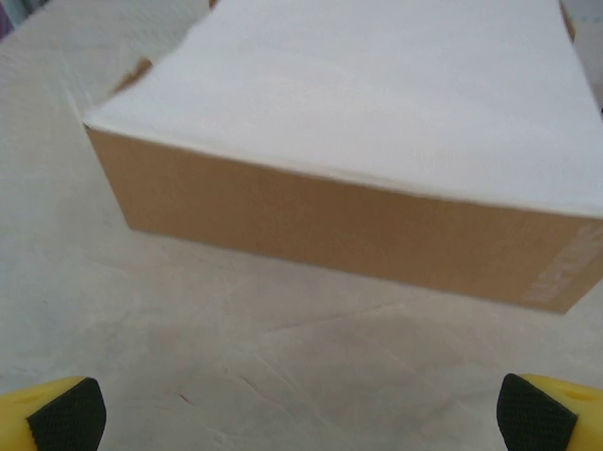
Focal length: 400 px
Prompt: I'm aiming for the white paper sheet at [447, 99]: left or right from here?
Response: Right

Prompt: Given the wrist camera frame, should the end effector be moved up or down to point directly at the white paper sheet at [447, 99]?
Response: Up

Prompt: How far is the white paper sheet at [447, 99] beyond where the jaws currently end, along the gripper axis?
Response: 10.1cm

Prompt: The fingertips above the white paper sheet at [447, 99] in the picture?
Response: No

